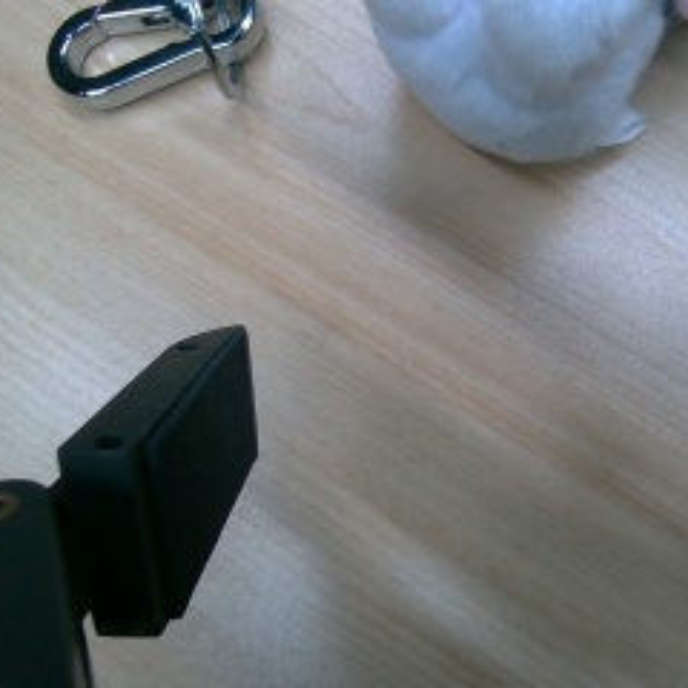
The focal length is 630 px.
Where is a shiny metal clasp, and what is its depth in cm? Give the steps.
Location: (139, 78)
Opposite edges: (50, 54), (250, 54)
Size in pixels = 250 - 50 = 200 px
True size ~ 4.4 cm
Distance from the camera = focal length * true size / size in pixels = 630 * 4.4 / 200 = 13.9 cm
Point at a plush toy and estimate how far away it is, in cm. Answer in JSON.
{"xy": [523, 70], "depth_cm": 9.4}
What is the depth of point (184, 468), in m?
0.074
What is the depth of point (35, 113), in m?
0.140
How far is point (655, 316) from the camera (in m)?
0.127
